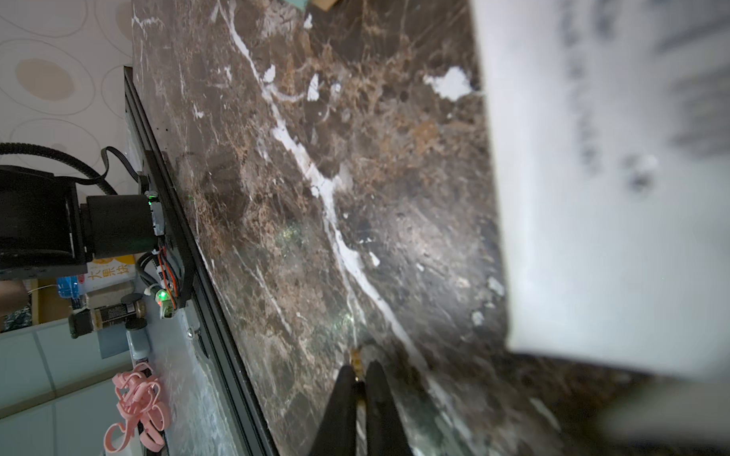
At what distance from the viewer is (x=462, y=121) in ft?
0.24

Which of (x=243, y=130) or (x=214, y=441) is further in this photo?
(x=214, y=441)

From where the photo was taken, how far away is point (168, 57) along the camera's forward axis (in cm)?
25.8

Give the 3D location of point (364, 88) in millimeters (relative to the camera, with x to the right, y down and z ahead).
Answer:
(0, -46, 94)

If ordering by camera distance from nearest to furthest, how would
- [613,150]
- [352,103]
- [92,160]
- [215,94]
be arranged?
[613,150] → [352,103] → [215,94] → [92,160]

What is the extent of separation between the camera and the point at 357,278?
10.7cm

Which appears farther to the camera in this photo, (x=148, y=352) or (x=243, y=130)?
(x=148, y=352)

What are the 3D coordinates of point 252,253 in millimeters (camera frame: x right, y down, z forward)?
(-74, 15, 172)

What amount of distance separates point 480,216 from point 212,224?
0.707ft

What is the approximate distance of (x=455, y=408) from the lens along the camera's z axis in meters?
0.08

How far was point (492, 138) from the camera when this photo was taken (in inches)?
2.66

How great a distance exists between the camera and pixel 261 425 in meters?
0.19

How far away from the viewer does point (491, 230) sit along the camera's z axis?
7.0 cm

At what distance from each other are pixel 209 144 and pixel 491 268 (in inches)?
8.43

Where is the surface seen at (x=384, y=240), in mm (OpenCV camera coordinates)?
(7, 4, 95)

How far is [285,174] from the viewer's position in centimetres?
13.5

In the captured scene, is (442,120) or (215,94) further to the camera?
(215,94)

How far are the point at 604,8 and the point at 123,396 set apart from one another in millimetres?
746

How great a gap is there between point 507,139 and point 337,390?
3.11 inches

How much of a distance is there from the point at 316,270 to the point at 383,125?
69 millimetres

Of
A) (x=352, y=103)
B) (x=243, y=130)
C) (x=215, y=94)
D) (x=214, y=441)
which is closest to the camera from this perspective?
(x=352, y=103)

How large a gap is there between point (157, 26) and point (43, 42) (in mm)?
260

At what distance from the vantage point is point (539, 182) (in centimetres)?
6.2
